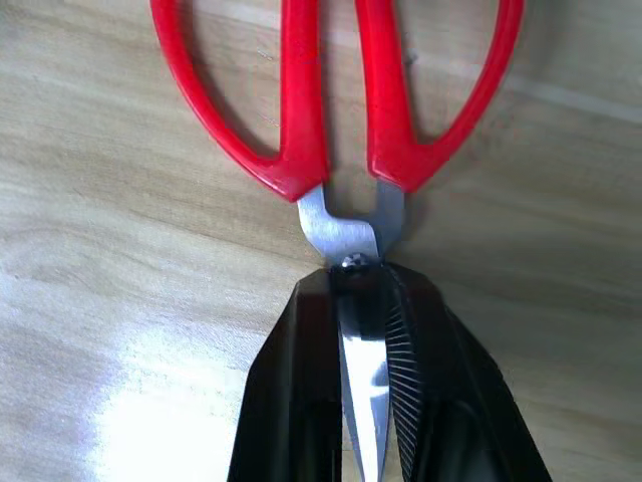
**is pixel 258,289 closer than 0.06m to the camera
A: No
B: Yes**
A: No

**Measure the straight-line distance from pixel 294,45 to pixel 90,59.
A: 0.06m
B: 0.09m**
A: 0.06m

**What's the distance from my viewpoint to pixel 101,66?
A: 0.22m
B: 0.02m
C: 0.05m
D: 0.10m**
D: 0.10m

**how far between pixel 381,104 and pixel 7,413
A: 0.28m
B: 0.06m
C: 0.13m
D: 0.58m**
C: 0.13m

**distance from camera to pixel 294,45?
A: 0.05m
B: 0.19m
C: 0.10m**
C: 0.10m

